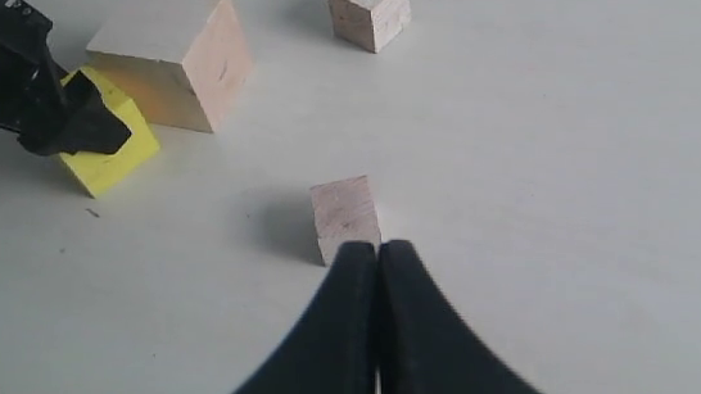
**Question:** Splitting the image with a vertical line between the small cube @ x=369, y=1 and the yellow cube @ x=98, y=172, is the yellow cube @ x=98, y=172 in the left or right part?
**Answer:** left

**Question:** To approach the small cube @ x=369, y=1 from the side facing the yellow cube @ x=98, y=172, do I come in from the left or right, in the camera view?
**Answer:** left

**Question:** If a scanner read this picture from top to bottom, which of the yellow cube @ x=98, y=172 or the small cube @ x=369, y=1 would get scanned first?
**Answer:** the small cube

